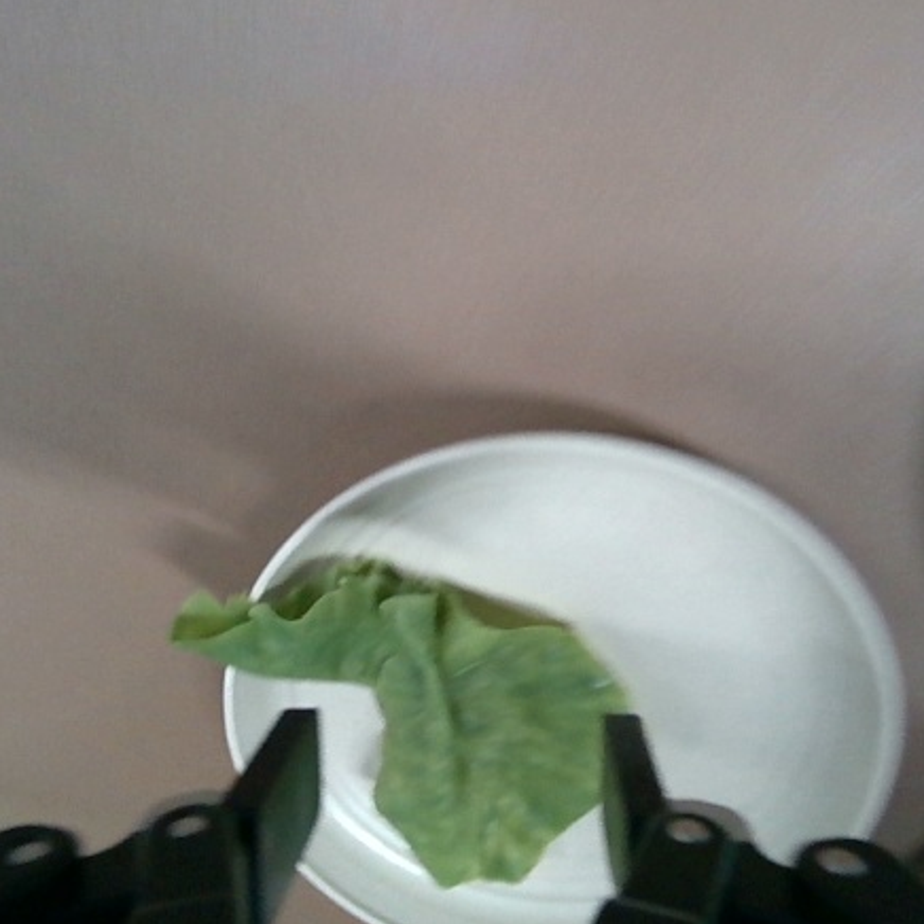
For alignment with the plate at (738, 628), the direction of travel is right.
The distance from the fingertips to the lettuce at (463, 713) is 8.4 centimeters.
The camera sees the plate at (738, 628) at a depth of 24.0 centimeters.
